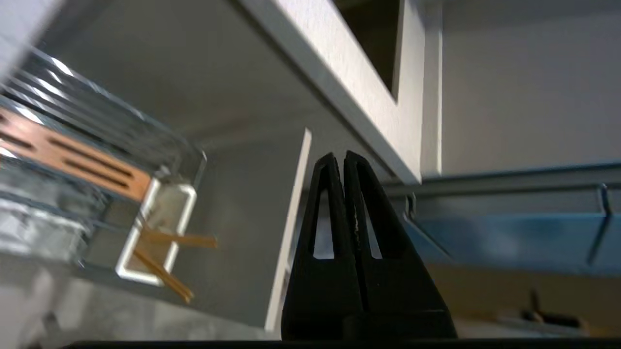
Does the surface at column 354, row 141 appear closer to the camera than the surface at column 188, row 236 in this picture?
no
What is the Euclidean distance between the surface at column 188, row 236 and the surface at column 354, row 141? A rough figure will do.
About 14 inches.
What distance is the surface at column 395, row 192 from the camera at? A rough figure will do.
30 inches or so.
